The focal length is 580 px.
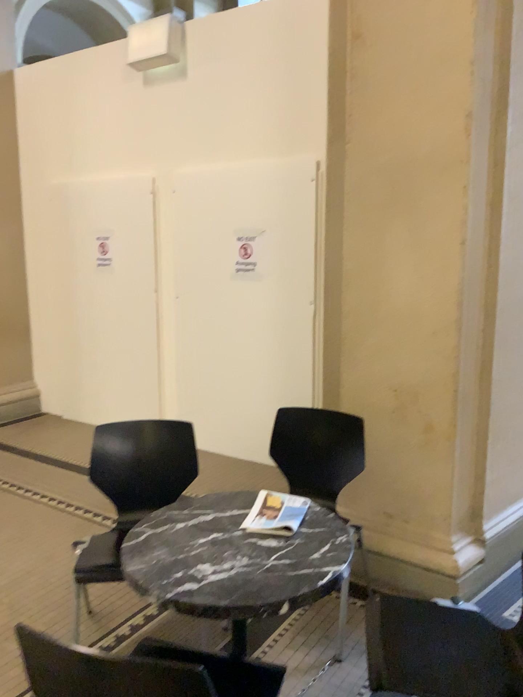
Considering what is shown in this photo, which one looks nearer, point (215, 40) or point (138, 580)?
point (138, 580)

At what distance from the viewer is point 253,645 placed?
223 cm

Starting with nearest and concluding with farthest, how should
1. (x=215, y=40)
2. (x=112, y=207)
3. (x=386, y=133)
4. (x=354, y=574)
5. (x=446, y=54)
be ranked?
(x=446, y=54)
(x=386, y=133)
(x=354, y=574)
(x=215, y=40)
(x=112, y=207)

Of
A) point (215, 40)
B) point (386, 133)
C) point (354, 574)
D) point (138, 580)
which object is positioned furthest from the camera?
point (215, 40)

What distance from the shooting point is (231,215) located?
4.07 meters

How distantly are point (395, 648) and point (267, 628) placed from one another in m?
0.85

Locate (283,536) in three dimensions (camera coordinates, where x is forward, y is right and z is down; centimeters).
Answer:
(166, 6, 54)

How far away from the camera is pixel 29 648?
1.17 meters

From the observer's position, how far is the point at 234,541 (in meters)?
1.63

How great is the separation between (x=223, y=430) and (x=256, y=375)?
53cm

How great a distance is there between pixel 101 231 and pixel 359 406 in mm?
3022

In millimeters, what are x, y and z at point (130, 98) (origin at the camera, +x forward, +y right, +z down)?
(4477, -1013, -1909)

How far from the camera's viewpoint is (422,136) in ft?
7.79

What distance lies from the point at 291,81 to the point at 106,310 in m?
2.36

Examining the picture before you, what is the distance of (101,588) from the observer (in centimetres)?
254

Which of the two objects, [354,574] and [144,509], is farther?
[354,574]

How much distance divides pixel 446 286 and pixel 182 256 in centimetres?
241

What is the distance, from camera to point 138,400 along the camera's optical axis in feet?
15.8

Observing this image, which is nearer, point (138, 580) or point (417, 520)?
point (138, 580)

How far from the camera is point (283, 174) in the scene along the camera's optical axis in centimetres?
383

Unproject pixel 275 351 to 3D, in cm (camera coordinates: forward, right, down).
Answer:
(402, 9, 3)

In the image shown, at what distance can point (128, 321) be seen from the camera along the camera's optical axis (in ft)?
15.6

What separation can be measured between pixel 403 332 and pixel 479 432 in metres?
0.59
